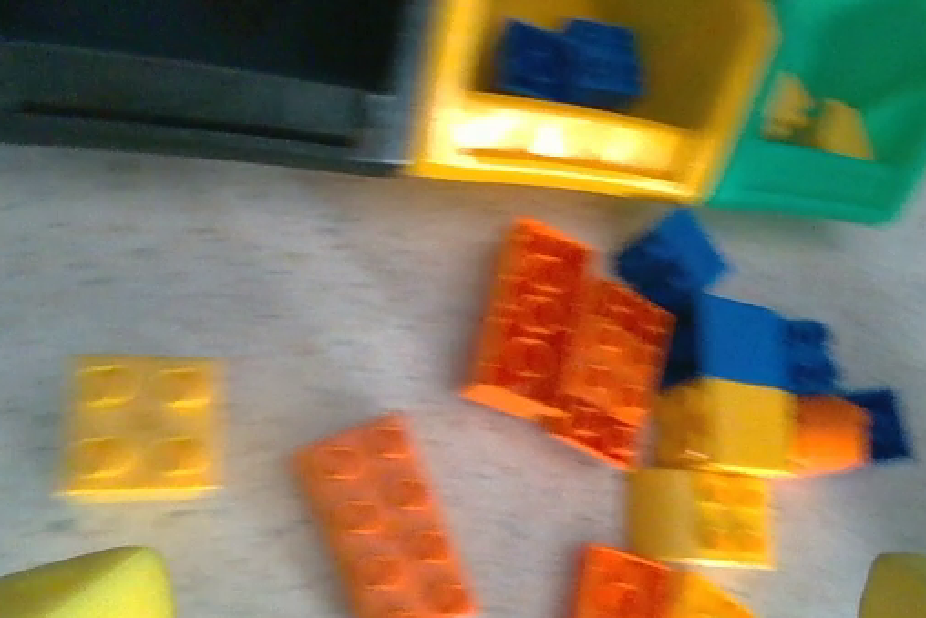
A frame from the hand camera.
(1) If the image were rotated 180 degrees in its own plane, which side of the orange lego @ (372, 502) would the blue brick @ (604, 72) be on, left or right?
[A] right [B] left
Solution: [B] left
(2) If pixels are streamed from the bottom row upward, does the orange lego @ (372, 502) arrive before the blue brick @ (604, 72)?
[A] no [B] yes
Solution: [B] yes
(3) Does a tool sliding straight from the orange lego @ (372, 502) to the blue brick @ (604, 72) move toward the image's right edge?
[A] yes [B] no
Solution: [A] yes
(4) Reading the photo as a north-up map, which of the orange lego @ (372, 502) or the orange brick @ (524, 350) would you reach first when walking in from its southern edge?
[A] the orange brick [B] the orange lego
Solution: [B] the orange lego
